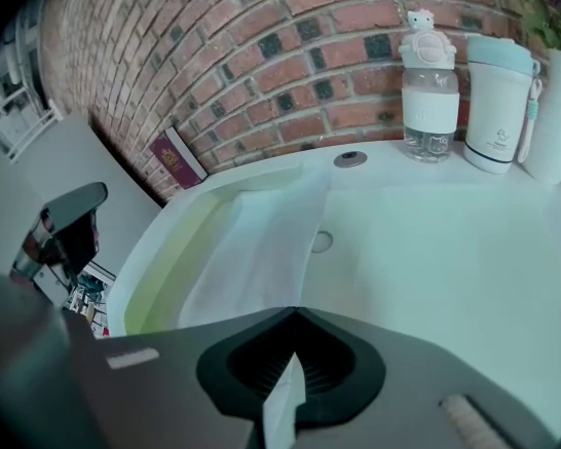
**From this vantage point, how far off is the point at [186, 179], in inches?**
21.5 in

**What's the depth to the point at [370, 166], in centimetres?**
20.8 cm

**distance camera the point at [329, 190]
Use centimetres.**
21.0 cm

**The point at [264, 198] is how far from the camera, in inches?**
11.3 in

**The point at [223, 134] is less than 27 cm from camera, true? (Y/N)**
N

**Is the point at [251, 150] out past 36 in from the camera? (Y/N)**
N

